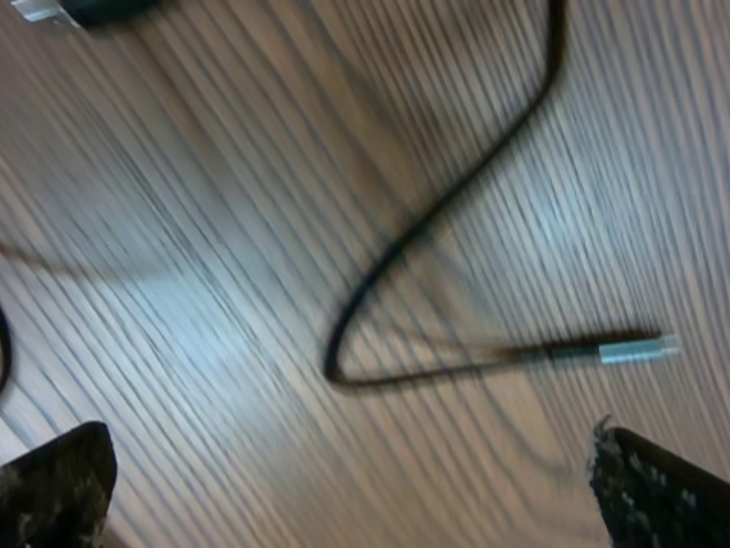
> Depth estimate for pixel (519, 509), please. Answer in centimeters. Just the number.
20.9
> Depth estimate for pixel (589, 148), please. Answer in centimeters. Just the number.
15.9
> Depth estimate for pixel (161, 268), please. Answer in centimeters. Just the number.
17.8
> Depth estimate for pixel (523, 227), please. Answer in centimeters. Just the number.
16.8
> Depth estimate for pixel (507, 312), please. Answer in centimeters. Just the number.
17.9
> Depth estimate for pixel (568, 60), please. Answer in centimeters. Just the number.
15.1
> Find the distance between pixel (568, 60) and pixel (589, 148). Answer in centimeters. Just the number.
2.8
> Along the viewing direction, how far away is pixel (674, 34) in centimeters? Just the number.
14.8
